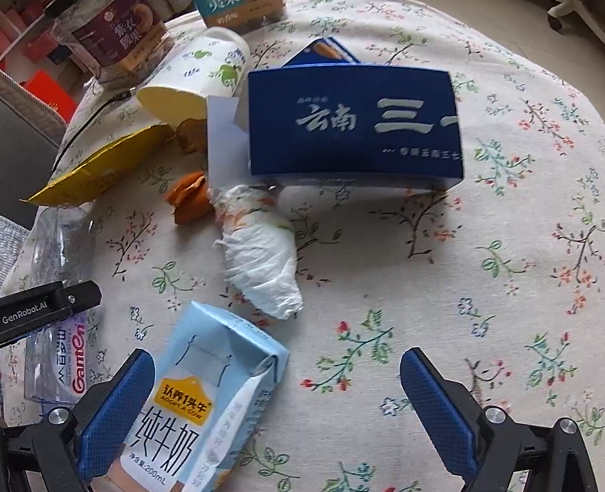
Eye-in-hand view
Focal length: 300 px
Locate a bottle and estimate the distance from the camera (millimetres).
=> <58, 266>, 213 mm
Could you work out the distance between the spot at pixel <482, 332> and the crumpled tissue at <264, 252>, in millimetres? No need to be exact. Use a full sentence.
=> The spot at pixel <482, 332> and the crumpled tissue at <264, 252> sit about 123 mm from each other.
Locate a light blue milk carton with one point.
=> <200, 405>
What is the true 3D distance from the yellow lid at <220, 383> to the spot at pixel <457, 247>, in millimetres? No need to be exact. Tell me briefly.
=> I can't find the yellow lid in this picture.
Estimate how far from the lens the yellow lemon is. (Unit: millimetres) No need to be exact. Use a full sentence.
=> I'd need a view that shows the yellow lemon, and this one doesn't.
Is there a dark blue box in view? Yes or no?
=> yes
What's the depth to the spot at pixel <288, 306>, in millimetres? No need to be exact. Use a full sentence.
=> From the lens, the spot at pixel <288, 306> is about 149 mm away.
